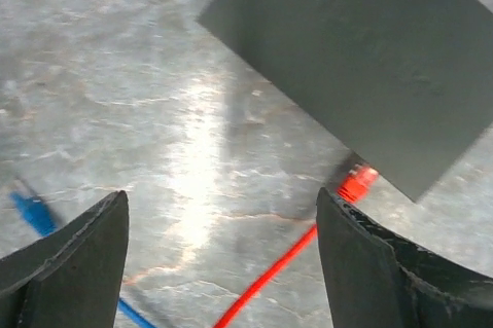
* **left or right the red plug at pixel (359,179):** Right.
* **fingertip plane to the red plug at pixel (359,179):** 69 millimetres.
